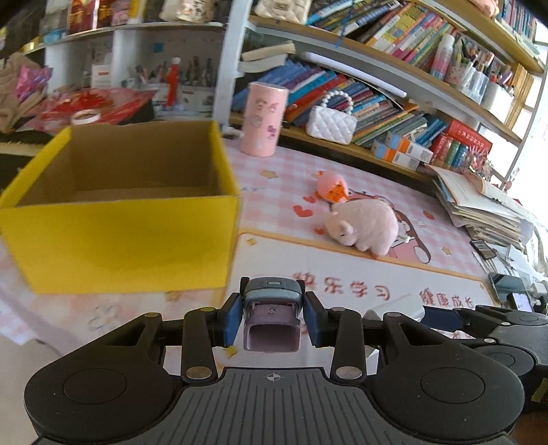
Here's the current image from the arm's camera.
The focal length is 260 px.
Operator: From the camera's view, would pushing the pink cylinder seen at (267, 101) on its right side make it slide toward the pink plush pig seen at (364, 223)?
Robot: No
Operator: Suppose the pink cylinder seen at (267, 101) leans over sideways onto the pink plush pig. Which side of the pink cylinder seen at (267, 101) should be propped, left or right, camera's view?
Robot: Right
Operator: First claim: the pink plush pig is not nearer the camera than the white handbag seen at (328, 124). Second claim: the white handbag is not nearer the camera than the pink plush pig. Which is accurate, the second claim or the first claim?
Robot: The second claim
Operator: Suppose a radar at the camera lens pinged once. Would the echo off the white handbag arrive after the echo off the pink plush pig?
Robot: Yes
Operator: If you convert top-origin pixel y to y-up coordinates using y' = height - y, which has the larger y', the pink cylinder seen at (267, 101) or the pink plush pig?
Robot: The pink cylinder
